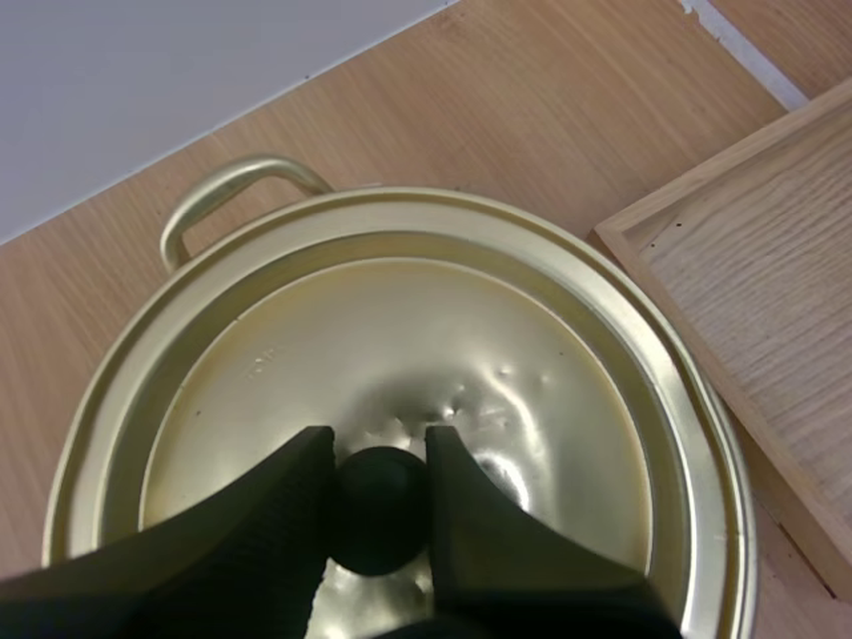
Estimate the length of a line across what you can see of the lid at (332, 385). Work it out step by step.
True size ≈ 16.7 cm
Endpoints: (105, 360), (729, 431)
Apparent size = √((729 - 105)² + (431 - 360)²) = 628 px
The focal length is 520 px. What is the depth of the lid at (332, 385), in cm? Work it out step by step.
Depth = focal length × true size / apparent size = 520 × 16.7 / 628 = 13.8 cm
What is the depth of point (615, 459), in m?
0.137
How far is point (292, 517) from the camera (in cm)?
9.4
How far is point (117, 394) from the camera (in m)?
0.137
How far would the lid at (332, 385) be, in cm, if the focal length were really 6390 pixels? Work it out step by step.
Depth = focal length × true size / apparent size = 6390 × 16.7 / 628 = 169.9 cm
